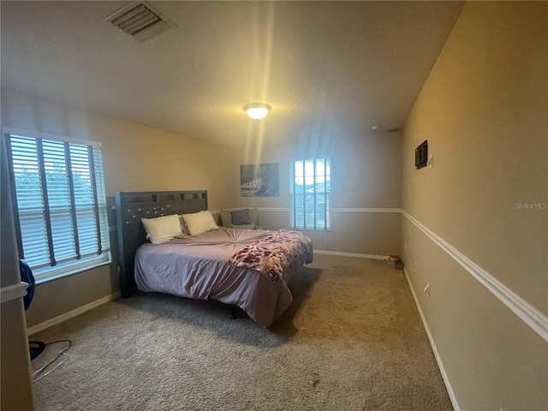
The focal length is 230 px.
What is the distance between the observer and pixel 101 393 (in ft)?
5.23

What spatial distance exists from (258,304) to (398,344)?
1.25 metres

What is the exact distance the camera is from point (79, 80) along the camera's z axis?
81.0 inches

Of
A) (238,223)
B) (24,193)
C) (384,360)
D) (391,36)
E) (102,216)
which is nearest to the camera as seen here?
(391,36)

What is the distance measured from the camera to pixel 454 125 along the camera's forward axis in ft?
4.83

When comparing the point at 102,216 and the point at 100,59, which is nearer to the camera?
the point at 100,59

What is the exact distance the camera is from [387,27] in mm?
1449

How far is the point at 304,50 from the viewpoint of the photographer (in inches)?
65.3

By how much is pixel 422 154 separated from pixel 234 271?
2.17 meters

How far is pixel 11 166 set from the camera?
2168 mm

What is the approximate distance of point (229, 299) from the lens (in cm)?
234

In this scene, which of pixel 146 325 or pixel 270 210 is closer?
pixel 146 325

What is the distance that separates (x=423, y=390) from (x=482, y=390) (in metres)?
0.56

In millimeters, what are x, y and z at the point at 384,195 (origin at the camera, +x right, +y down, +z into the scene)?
(2043, -181, 4297)

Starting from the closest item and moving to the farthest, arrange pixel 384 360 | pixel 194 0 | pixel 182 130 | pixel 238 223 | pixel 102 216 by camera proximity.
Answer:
pixel 194 0 → pixel 384 360 → pixel 102 216 → pixel 182 130 → pixel 238 223

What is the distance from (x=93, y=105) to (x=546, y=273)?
368 cm

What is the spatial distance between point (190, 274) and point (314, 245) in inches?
118

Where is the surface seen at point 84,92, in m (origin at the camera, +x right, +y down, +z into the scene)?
(-1.85, -1.11, 2.28)

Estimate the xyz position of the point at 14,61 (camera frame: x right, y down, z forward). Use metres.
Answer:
(-1.92, -1.07, 1.73)

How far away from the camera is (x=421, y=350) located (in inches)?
74.5

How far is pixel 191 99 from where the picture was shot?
2.54 metres

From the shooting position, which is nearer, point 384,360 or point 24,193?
point 384,360

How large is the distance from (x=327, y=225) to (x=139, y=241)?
338 cm
